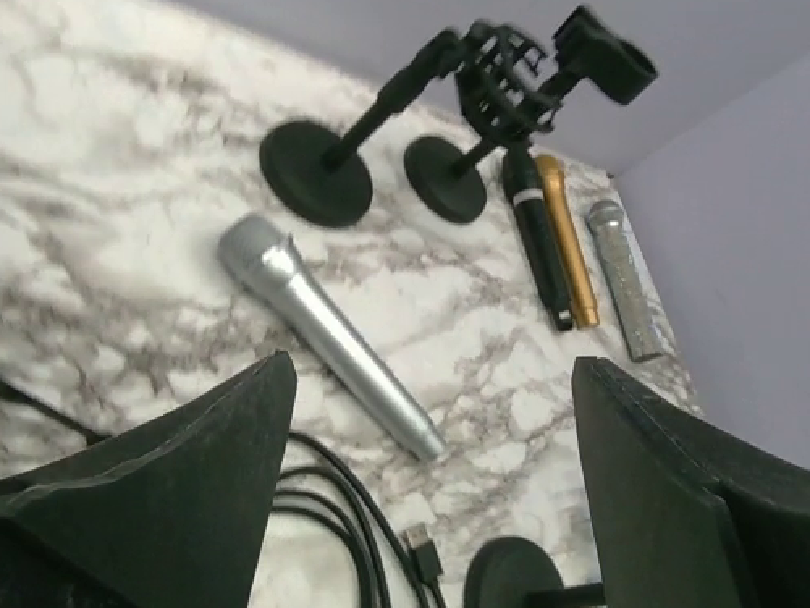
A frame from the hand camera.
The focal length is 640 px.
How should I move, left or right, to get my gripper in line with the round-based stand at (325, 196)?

Left

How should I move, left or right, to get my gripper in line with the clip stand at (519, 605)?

Right

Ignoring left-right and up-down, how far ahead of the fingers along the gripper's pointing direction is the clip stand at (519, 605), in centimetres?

5 centimetres

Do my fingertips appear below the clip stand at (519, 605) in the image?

No

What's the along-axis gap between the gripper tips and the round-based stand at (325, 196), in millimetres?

337 millimetres

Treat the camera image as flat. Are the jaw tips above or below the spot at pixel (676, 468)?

Above

